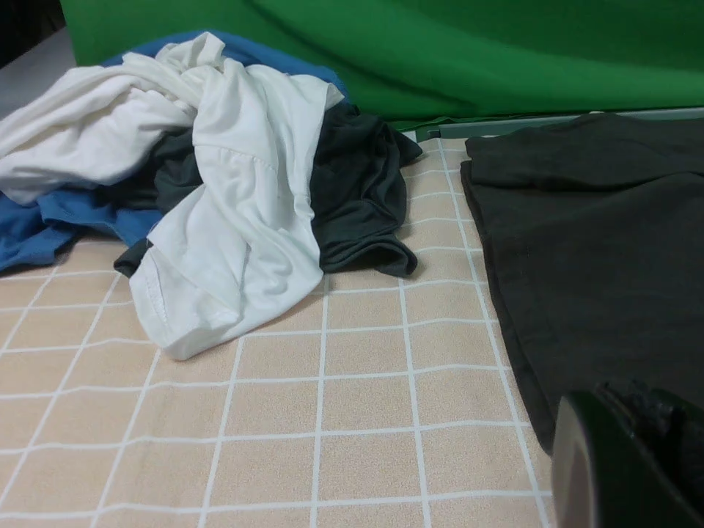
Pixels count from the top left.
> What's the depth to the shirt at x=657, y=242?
41.5 cm
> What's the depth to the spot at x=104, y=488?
29.8 cm
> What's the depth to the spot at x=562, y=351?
34.5 cm
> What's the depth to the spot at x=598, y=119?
56.3 cm
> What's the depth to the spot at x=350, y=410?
32.6 cm
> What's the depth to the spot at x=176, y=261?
41.9 cm
